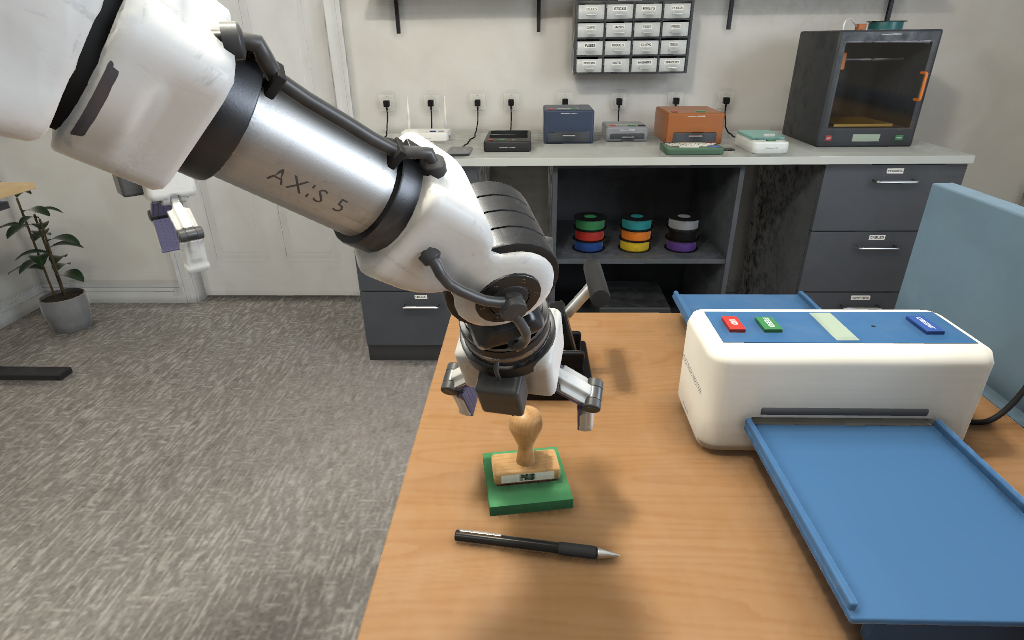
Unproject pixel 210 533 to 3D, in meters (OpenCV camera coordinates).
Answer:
(-0.850, 0.602, 1.636)

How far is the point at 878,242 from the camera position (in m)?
2.197

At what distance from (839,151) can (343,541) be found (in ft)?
7.014

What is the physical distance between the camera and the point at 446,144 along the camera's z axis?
237.0cm

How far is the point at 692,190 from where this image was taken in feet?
8.885

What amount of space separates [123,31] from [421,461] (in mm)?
474

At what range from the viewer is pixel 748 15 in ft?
7.981

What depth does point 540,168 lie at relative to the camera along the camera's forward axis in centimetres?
273.4

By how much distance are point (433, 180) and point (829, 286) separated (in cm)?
238.3

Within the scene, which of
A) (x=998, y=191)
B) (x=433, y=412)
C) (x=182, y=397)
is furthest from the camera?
(x=998, y=191)

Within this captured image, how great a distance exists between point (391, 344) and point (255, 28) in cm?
153.2

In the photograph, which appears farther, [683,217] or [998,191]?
[998,191]

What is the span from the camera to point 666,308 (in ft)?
7.867

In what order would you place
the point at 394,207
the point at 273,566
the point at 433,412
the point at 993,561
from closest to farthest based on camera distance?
the point at 394,207 < the point at 993,561 < the point at 433,412 < the point at 273,566

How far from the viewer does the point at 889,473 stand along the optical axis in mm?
508

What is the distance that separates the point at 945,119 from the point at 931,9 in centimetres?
47.5

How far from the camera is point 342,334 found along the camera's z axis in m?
2.735

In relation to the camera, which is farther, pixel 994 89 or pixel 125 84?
pixel 994 89

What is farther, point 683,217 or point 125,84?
point 683,217

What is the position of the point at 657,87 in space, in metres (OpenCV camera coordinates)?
(0.643, -1.028, 2.565)

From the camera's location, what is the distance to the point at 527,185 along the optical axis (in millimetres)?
2771

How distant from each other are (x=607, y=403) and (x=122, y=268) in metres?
3.195

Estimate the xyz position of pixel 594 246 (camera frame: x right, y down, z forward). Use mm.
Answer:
(335, -299, 2358)
